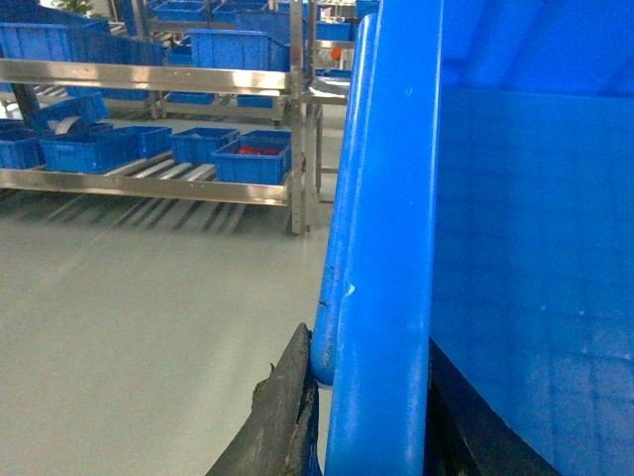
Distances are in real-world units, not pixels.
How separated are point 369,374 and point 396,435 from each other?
0.01 meters

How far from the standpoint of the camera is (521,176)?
0.25m

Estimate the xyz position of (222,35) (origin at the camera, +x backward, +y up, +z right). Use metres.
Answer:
(-1.750, 0.938, -0.463)

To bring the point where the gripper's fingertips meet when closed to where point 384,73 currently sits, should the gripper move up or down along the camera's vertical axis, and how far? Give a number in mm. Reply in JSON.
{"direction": "up", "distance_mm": 61}

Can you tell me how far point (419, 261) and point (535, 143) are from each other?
23.3 centimetres

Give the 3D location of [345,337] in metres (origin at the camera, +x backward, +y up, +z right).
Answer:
(-0.068, -0.015, 0.003)

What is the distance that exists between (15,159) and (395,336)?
2.71 meters

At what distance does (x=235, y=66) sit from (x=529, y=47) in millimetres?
1798

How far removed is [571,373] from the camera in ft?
0.70

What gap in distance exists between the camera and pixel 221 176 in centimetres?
209.9

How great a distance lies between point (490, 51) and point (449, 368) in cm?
22.9

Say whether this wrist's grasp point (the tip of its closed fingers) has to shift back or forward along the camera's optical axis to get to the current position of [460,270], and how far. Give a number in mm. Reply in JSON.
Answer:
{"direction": "forward", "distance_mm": 135}

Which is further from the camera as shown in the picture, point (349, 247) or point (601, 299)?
point (601, 299)

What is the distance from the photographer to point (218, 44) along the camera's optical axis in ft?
5.80

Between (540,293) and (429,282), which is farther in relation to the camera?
(540,293)

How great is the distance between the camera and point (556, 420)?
20.7 cm

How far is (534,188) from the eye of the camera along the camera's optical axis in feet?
0.82

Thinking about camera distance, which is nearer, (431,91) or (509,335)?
(431,91)

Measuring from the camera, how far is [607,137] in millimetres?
260

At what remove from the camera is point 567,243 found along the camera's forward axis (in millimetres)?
239

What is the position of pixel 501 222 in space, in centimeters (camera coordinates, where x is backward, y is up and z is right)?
(-24.3, 1.6, 10.6)

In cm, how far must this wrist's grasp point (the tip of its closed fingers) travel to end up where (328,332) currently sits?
2.5

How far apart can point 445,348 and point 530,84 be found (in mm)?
190

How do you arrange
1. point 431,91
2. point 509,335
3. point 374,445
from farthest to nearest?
point 509,335
point 431,91
point 374,445

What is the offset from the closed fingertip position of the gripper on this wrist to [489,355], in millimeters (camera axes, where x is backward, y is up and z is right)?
(-117, -36, 79)

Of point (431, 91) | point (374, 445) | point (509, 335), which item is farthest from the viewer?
point (509, 335)

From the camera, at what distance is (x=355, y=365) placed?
0.07m
